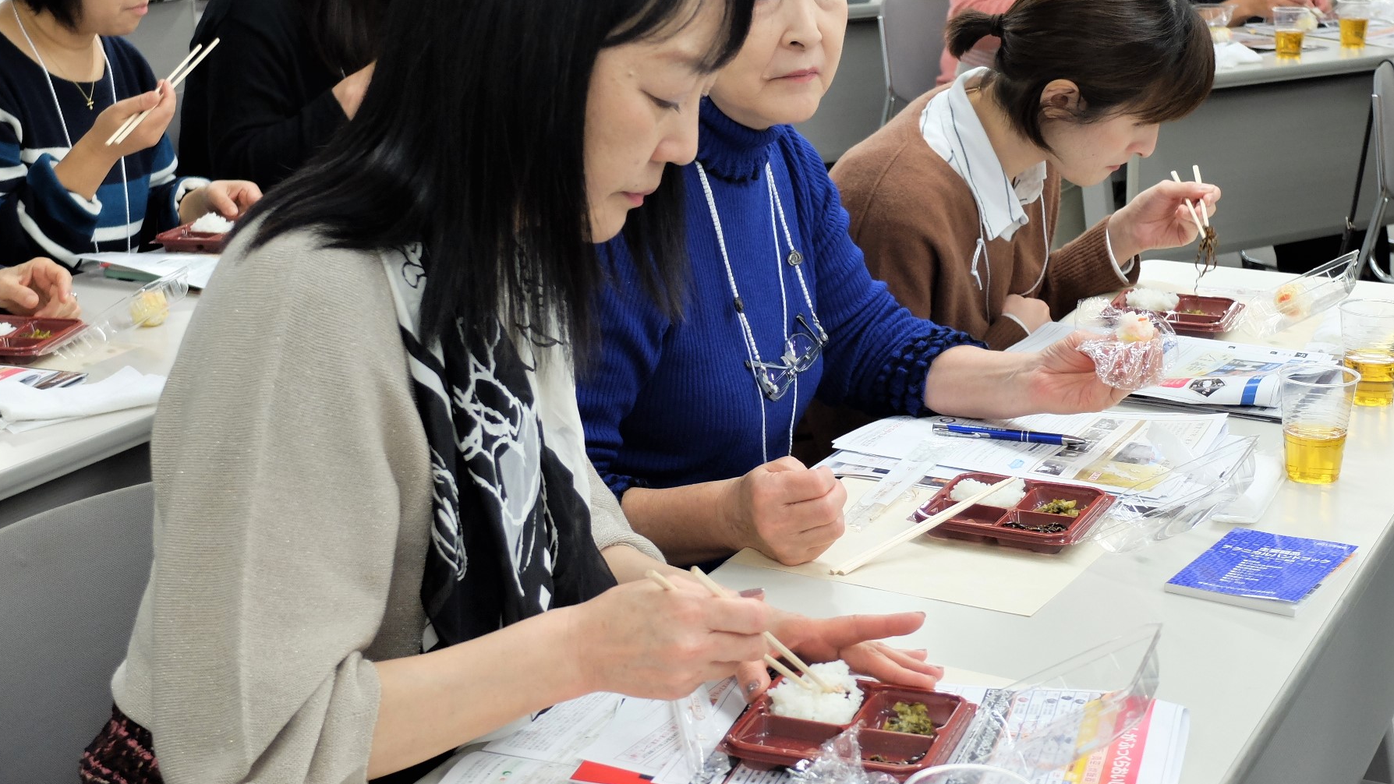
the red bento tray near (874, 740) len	0.18 metres
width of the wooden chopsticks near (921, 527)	0.01 metres
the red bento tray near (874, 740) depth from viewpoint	1.65 metres
